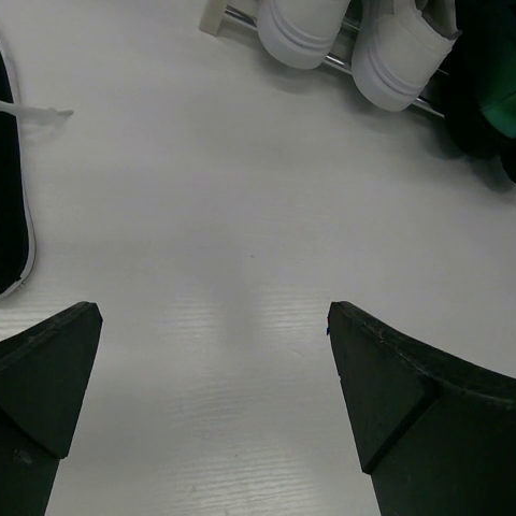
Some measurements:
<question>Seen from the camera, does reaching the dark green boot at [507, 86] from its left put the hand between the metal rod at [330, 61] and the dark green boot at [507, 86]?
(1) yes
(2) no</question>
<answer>(1)</answer>
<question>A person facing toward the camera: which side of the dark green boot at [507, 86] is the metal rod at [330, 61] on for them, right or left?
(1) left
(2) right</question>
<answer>(2)</answer>
